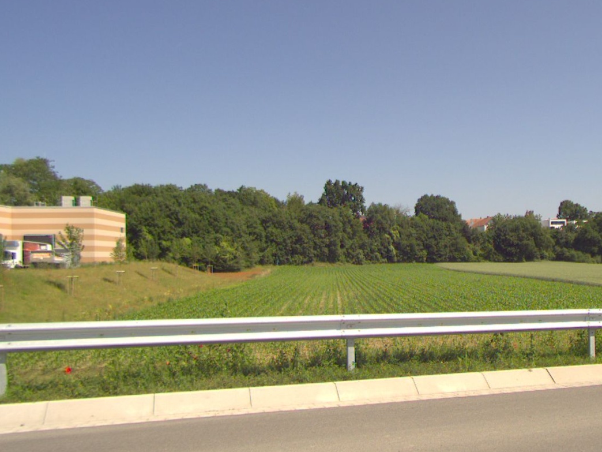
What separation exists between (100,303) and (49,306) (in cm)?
518

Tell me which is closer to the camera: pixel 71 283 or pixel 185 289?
pixel 71 283

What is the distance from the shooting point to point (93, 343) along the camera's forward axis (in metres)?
6.83

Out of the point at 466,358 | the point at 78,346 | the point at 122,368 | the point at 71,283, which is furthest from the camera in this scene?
the point at 71,283

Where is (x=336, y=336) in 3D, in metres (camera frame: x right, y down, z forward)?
(0.50, 1.45, 7.74)

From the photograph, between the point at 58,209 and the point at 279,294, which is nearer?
the point at 279,294

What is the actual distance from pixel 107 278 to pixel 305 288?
19.5 metres

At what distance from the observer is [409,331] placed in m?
7.64

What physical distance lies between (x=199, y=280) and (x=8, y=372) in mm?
55246

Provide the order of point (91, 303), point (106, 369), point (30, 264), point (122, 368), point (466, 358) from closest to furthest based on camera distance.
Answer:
point (466, 358)
point (122, 368)
point (106, 369)
point (91, 303)
point (30, 264)

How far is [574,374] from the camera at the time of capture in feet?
23.8

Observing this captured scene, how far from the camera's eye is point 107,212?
7542 cm

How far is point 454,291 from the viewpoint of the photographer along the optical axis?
53.6 metres

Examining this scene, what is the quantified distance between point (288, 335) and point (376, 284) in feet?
193

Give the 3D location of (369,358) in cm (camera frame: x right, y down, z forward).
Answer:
(97, 176, 775)

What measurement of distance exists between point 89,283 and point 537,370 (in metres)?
48.3

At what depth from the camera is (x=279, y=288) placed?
58082mm

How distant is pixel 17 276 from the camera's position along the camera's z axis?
43.3 m

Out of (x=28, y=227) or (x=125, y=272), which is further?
(x=28, y=227)

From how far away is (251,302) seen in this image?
42.6 metres

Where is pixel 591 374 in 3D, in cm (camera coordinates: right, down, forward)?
(402, 197, 730)

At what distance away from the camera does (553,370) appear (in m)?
7.28

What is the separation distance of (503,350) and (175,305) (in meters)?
37.9
